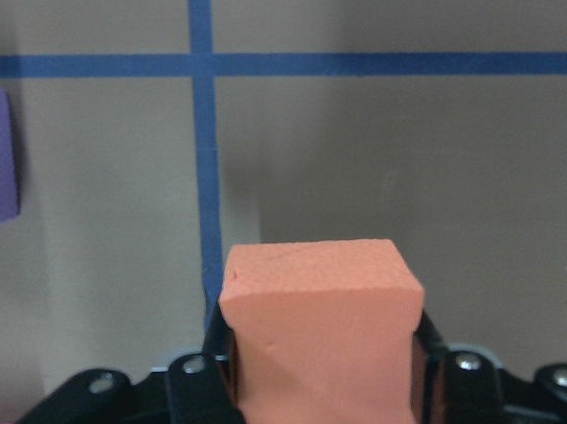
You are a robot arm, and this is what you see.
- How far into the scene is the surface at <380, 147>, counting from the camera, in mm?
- about 220 mm
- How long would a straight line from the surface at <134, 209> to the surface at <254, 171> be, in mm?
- about 58 mm
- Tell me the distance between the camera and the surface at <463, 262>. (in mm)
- about 232 mm
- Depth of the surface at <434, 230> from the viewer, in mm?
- about 228 mm
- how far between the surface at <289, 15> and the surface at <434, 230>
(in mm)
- about 117 mm
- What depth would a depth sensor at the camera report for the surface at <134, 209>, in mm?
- about 226 mm
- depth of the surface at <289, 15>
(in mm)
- about 209 mm
